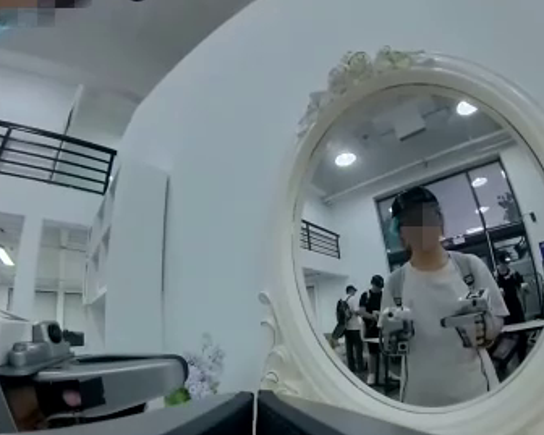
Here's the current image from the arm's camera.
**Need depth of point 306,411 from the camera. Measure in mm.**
Approx. 72 mm.

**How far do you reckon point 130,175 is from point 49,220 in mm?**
Approx. 1931 mm.

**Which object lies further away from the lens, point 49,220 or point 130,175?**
Point 49,220.

